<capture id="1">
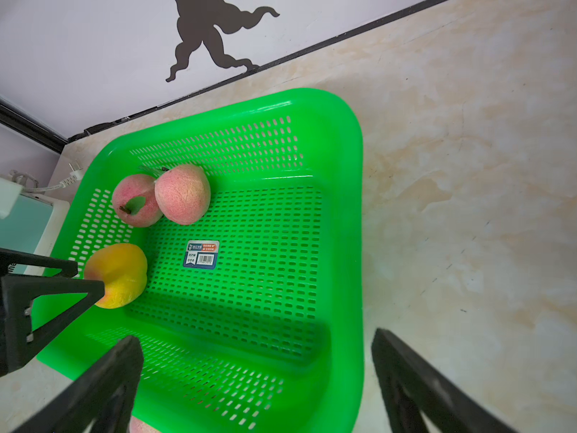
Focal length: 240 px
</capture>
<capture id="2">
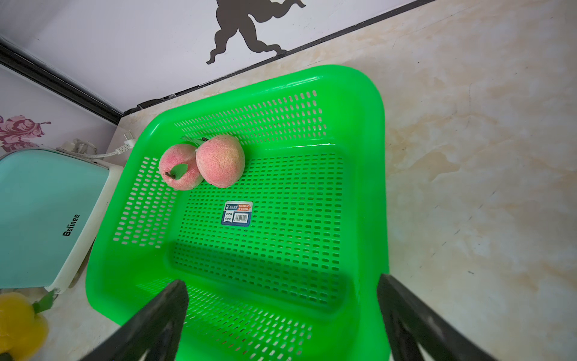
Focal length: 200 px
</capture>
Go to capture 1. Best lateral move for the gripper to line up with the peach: left.
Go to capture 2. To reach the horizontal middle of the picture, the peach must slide right.
